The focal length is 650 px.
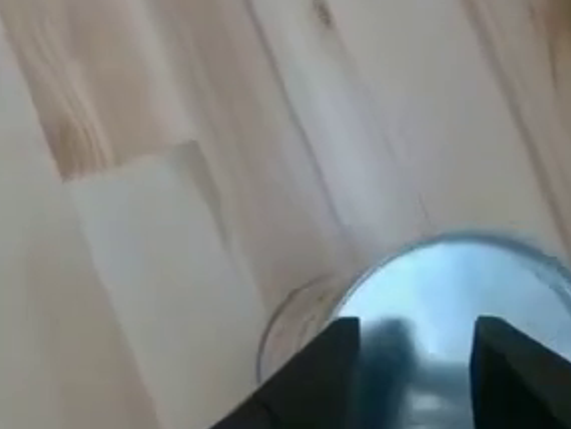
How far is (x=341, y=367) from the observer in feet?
0.265

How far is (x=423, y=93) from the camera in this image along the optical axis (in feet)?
0.773

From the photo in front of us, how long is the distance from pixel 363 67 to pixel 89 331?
0.129m

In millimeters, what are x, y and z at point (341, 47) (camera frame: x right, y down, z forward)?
(21, -60, 235)

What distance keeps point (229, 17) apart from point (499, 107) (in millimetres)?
104

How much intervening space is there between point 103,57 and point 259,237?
80mm

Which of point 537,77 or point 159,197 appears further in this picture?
point 537,77

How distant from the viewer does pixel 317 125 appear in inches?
9.00

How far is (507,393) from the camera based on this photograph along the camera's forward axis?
0.082m

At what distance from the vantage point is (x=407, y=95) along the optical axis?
23.5cm

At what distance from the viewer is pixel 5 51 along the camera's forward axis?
0.729ft

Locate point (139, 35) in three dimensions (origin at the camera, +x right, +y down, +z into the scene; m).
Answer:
(-0.049, -0.061, 0.228)

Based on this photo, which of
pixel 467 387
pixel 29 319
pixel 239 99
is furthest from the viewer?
pixel 239 99

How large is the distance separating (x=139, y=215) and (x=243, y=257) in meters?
0.036

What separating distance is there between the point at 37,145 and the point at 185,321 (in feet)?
0.242

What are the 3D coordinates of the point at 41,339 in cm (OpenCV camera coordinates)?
(-7.4, 3.9, 20.6)

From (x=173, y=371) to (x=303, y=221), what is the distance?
6.4 cm

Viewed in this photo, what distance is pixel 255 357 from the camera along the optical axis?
21.1 centimetres

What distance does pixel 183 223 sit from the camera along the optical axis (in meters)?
0.217

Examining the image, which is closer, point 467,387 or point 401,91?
point 467,387

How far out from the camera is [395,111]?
0.764 ft

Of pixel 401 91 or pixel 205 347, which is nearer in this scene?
pixel 205 347

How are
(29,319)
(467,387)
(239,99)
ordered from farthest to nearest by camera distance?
(239,99) → (29,319) → (467,387)
